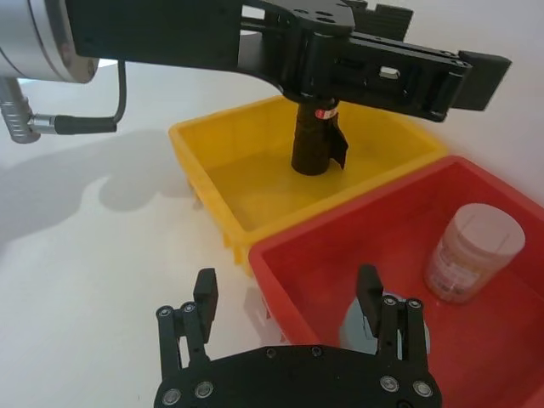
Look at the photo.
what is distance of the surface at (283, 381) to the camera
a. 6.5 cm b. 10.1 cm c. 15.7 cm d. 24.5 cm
b.
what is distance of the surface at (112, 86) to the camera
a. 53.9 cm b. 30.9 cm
a.
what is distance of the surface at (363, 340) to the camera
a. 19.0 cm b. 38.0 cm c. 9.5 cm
a.
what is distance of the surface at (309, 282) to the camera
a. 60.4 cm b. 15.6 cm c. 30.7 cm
c.
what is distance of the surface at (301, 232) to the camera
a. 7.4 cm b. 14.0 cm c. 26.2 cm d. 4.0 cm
c.
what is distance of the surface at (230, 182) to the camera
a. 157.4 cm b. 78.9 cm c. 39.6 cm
c.
